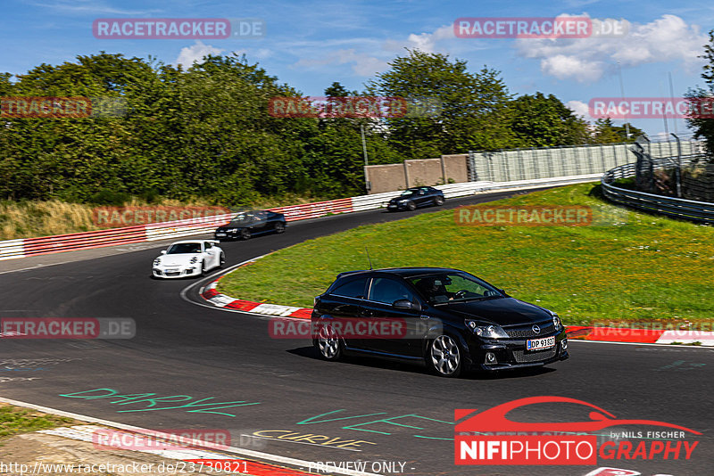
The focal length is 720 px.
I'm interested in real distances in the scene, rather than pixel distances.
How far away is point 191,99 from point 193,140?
312cm

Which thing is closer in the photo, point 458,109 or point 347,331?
point 347,331

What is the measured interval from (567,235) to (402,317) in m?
17.6

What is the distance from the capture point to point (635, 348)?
1142 centimetres

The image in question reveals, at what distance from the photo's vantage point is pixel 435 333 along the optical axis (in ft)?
32.9

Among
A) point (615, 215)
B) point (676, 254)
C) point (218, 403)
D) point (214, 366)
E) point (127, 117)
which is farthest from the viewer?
point (127, 117)

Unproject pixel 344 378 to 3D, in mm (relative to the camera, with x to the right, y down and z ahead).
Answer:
(-185, 2007, 10273)

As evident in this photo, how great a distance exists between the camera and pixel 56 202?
145ft

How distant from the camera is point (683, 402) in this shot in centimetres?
785

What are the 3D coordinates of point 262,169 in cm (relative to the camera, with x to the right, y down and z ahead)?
(-716, -519, 5469)

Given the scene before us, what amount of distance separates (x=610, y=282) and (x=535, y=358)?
32.3 feet

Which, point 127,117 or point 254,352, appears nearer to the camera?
point 254,352

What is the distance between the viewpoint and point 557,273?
20.2m

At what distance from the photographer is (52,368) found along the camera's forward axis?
39.1ft

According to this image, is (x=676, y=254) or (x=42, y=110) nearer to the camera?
(x=676, y=254)

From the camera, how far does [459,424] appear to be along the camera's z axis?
7.36 metres

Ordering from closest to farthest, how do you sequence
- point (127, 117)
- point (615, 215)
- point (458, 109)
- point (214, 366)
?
point (214, 366)
point (615, 215)
point (127, 117)
point (458, 109)

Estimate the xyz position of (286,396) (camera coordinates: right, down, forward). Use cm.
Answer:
(-90, 202, 917)

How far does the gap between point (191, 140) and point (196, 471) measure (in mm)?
49229

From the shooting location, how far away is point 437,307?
33.5 ft

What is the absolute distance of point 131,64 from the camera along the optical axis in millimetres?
78938

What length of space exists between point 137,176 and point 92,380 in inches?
1659

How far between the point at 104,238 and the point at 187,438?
32901 millimetres
